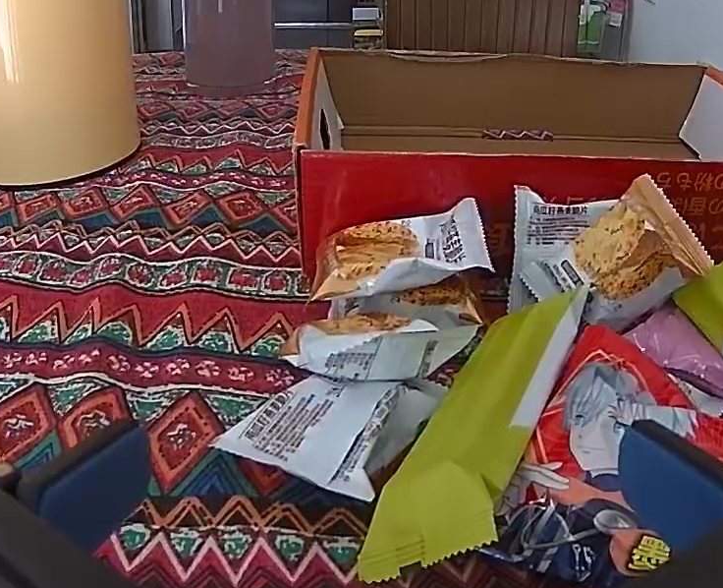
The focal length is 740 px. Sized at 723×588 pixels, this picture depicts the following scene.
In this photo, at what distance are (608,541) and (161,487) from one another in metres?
0.151

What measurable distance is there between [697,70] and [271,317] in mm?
417

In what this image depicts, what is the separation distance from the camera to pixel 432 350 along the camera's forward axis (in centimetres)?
26.6

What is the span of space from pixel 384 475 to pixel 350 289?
0.279 ft

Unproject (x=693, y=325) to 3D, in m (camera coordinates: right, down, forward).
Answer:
(0.145, 0.016, 0.300)

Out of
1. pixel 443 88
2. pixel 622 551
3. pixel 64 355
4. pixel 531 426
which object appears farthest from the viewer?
pixel 443 88

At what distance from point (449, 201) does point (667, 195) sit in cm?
11.4

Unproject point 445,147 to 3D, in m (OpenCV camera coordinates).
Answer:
(0.063, -0.109, 0.541)

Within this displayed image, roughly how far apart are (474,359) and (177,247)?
202 millimetres

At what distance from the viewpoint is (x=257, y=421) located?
26.3cm

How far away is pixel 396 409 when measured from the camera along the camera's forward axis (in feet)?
0.874

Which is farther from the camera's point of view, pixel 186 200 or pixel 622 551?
pixel 186 200

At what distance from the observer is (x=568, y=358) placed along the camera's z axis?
0.264 meters

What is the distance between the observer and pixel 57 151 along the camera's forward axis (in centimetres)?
47.0

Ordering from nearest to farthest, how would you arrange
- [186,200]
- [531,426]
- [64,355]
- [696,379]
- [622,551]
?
[622,551] < [531,426] < [696,379] < [64,355] < [186,200]

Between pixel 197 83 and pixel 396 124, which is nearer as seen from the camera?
pixel 396 124

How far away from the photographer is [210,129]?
1.895 ft

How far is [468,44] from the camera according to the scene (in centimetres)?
133.0

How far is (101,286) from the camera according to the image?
0.357 meters

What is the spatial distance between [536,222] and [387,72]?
0.245 m

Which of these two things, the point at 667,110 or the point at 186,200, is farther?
the point at 667,110

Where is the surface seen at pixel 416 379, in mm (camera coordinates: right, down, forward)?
(20, 32, 273)

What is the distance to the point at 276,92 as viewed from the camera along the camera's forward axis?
66.2 centimetres
